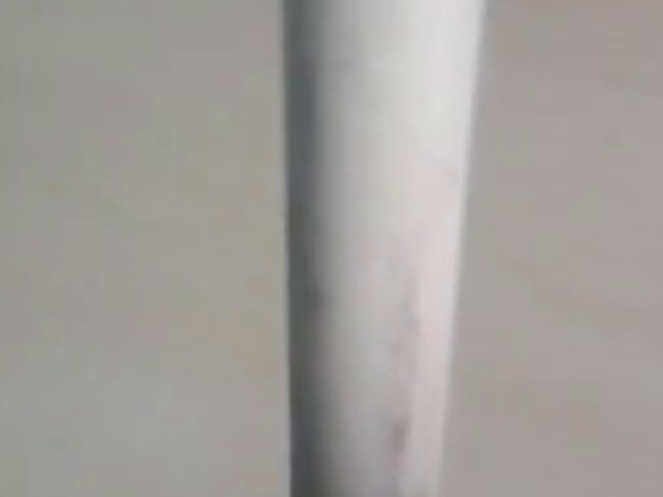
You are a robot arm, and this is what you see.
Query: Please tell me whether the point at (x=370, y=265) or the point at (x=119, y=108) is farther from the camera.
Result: the point at (x=119, y=108)
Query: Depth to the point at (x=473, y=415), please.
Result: 30.1 centimeters
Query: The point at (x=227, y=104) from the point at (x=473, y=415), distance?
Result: 11.0 centimeters
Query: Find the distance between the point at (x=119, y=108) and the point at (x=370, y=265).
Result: 23.5 centimeters
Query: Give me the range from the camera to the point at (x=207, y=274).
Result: 31.4 centimeters
